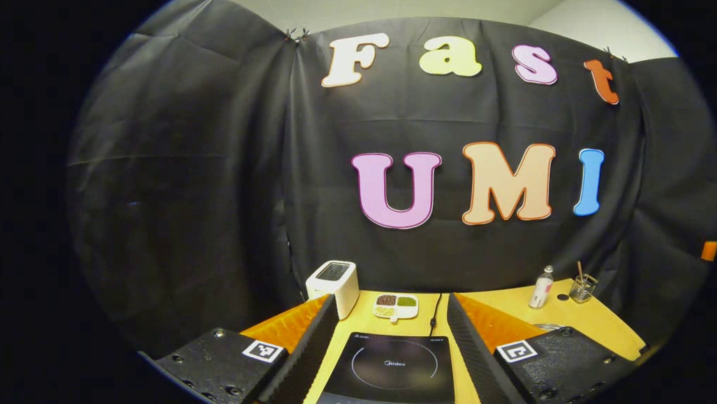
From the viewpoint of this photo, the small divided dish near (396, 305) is 70 cm away.
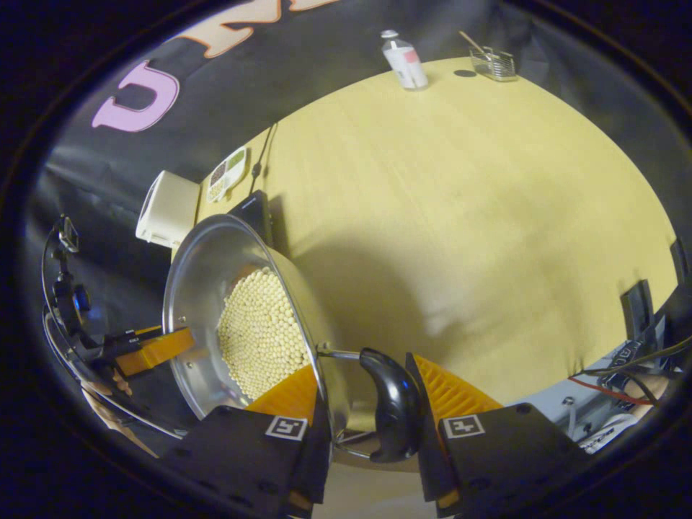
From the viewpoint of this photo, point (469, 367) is 21 cm away.
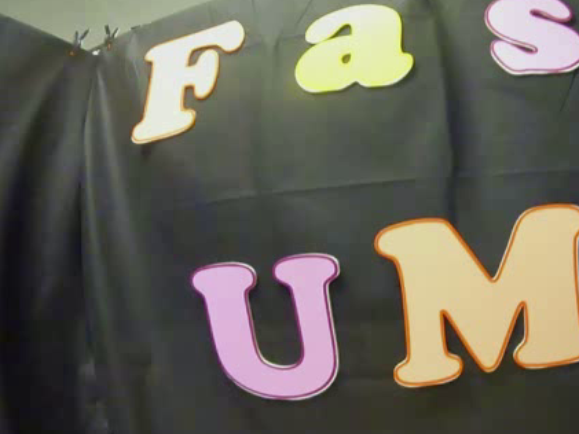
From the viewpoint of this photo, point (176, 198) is 90 cm away.
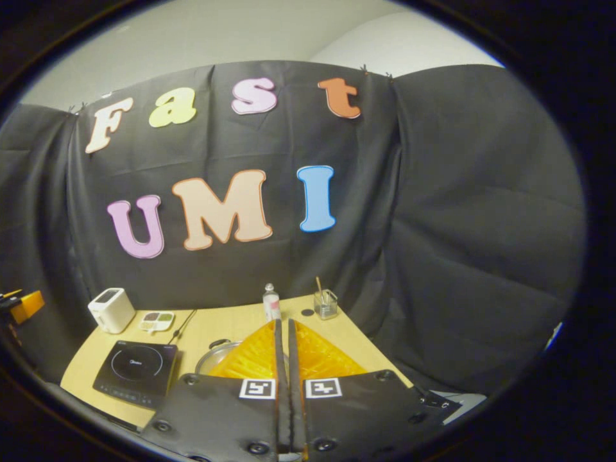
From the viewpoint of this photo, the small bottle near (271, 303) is 71 cm away.
